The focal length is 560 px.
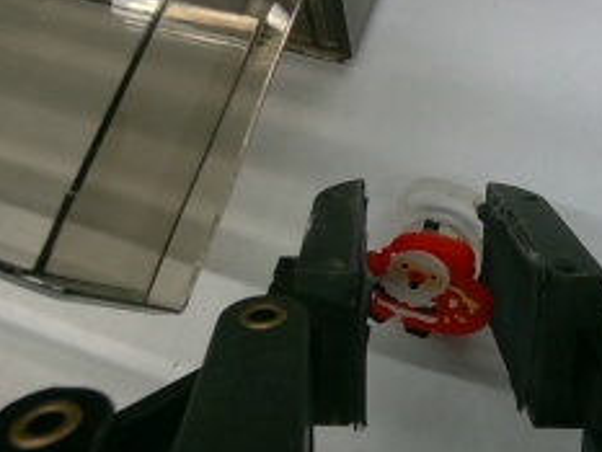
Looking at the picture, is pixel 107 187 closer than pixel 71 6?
Yes

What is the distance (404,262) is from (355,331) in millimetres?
16

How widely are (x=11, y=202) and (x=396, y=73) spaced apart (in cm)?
10.0

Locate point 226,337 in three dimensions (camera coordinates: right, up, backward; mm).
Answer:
(-8, -13, -68)

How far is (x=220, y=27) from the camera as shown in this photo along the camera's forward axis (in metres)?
0.095

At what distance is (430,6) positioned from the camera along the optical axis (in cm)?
14.4

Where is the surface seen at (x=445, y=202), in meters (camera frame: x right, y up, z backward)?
(0.028, 0.004, -0.105)

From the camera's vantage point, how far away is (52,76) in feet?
0.518

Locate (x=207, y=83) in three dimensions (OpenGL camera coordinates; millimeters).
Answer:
(-15, 24, -96)

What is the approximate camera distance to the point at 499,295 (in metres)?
0.085

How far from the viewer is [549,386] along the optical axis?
0.073 metres

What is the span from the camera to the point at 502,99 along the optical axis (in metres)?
0.132

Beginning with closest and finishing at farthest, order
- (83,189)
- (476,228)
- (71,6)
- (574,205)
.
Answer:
(83,189) → (476,228) → (574,205) → (71,6)

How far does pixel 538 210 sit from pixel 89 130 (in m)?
0.114

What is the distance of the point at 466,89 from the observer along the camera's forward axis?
13.5cm

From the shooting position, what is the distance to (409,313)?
0.297 feet

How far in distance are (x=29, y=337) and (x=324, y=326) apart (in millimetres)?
89

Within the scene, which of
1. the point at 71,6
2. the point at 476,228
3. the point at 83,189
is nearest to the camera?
the point at 83,189

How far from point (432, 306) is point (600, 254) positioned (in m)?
0.054

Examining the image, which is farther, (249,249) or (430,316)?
(249,249)

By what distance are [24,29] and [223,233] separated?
87 mm

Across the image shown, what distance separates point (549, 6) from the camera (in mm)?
138
